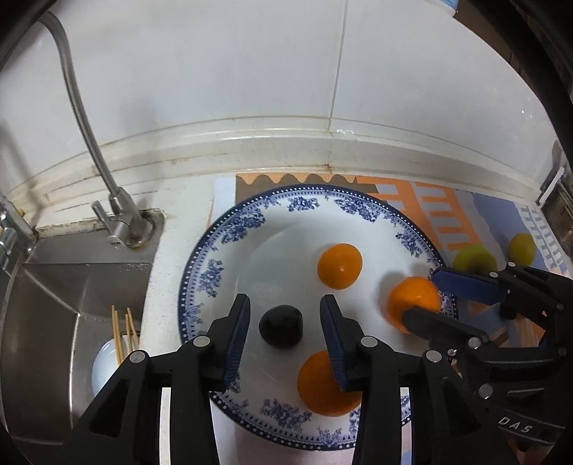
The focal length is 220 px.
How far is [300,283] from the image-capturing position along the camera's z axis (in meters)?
0.159

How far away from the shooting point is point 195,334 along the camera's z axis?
123 millimetres

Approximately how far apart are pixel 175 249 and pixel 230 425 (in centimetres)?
14.9

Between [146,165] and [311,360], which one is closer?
[311,360]

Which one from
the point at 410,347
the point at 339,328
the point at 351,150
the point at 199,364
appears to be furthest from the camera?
the point at 351,150

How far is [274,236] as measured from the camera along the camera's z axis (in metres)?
0.185

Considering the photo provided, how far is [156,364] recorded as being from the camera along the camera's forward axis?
63 millimetres

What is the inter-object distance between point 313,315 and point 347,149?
194mm

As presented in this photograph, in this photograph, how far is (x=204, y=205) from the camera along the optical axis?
21.4cm

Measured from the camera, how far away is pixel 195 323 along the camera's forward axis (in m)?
0.128

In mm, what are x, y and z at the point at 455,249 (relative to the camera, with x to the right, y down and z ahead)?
(187, 16, 194)

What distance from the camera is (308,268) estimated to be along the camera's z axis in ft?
0.550

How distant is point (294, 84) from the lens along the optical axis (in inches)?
7.58

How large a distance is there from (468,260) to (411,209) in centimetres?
9.7

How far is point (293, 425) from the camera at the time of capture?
0.299ft

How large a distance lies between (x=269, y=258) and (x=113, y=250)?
0.179 m

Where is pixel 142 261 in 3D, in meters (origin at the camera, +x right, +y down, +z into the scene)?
(-0.143, 0.027, 0.186)

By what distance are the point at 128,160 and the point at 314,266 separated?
0.250 meters

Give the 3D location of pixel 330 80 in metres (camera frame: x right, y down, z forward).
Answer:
(0.046, -0.160, 0.190)

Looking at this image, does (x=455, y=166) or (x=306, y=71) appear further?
(x=455, y=166)

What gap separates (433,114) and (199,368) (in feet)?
1.113

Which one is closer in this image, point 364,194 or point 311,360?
point 311,360

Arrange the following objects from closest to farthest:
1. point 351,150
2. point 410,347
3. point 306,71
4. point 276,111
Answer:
1. point 410,347
2. point 306,71
3. point 276,111
4. point 351,150
